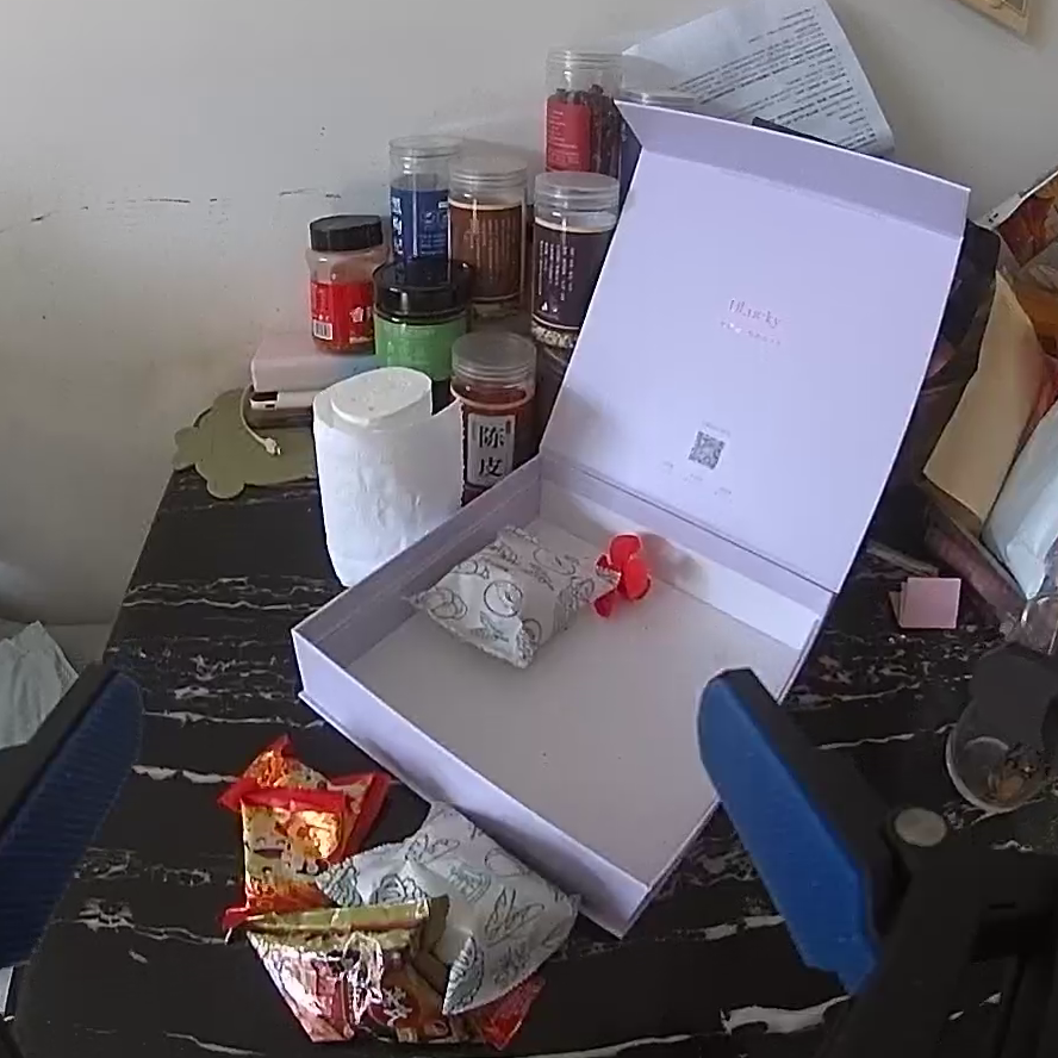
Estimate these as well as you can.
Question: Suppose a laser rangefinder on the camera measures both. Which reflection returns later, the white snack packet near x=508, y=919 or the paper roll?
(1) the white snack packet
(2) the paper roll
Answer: (2)

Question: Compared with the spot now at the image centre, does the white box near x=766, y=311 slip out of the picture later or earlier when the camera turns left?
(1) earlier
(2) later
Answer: (1)

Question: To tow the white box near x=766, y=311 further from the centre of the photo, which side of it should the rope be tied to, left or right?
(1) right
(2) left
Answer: (1)

